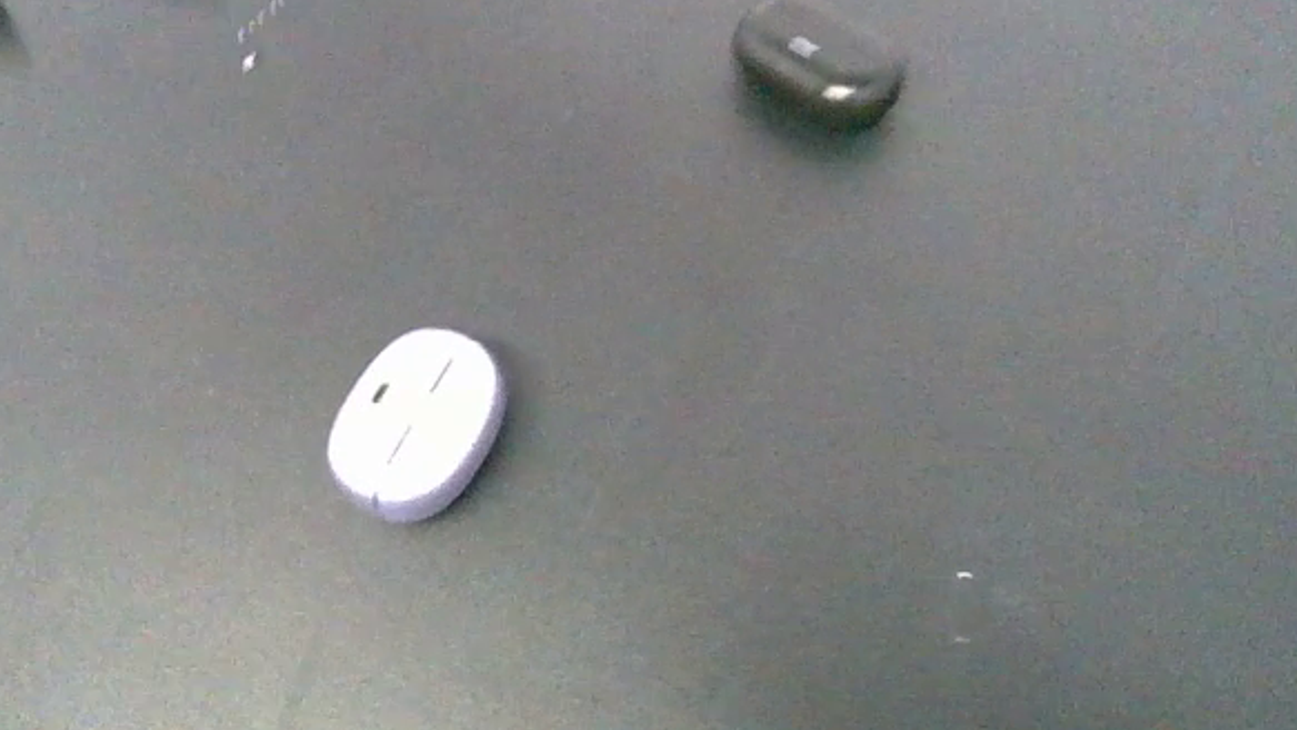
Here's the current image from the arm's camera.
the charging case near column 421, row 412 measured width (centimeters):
5
